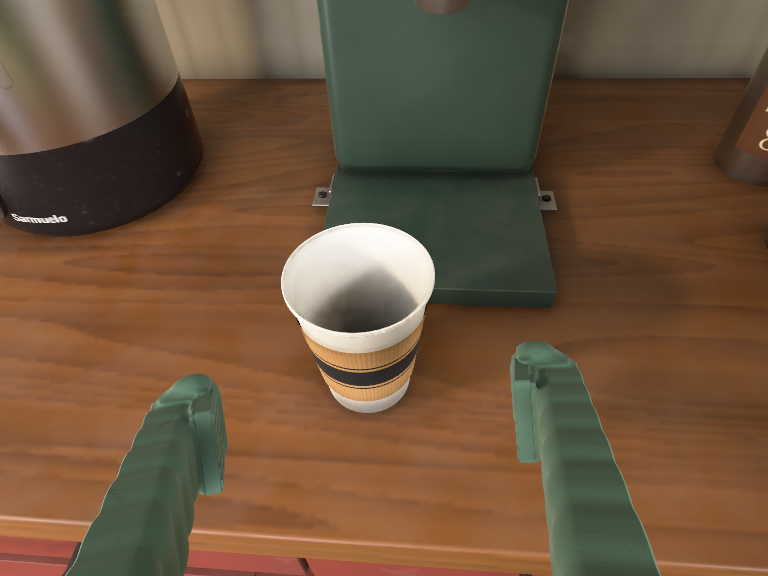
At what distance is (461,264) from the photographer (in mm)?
430

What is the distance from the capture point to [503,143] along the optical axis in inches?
18.86

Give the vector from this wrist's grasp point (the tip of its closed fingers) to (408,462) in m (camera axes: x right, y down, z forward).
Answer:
(0.023, 0.064, 0.109)

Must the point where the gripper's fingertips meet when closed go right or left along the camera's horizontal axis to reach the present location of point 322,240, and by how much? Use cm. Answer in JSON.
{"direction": "left", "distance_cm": 3.2}

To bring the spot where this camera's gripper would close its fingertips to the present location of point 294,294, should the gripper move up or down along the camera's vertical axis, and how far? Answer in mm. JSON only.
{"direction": "up", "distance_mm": 47}

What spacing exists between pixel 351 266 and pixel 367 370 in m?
0.078

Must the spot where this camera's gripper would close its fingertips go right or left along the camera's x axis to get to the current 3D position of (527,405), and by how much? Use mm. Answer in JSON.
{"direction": "right", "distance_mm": 60}

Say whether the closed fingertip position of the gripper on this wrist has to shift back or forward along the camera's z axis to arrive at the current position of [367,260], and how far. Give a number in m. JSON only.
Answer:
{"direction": "forward", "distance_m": 0.118}

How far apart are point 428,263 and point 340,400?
0.123 metres

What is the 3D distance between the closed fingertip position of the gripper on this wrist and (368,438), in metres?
0.132

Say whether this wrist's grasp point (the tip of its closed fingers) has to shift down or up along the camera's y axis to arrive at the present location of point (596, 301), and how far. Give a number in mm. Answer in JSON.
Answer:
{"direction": "up", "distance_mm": 40}

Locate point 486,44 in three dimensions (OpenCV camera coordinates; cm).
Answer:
(8.3, -19.7, 41.4)

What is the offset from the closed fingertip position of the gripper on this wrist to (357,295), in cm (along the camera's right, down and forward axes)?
(-1.2, -4.5, 13.8)

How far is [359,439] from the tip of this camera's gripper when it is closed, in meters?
0.133

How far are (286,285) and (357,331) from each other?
0.103 meters

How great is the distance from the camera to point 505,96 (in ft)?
1.460

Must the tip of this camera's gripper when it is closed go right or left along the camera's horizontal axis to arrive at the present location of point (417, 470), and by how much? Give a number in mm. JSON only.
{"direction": "right", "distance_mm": 29}

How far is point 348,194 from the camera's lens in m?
0.500

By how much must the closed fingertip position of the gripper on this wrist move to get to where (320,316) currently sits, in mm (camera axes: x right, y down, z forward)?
(-37, -31, 127)

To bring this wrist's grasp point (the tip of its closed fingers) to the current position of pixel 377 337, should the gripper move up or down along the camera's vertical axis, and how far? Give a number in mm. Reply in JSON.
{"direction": "up", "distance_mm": 24}
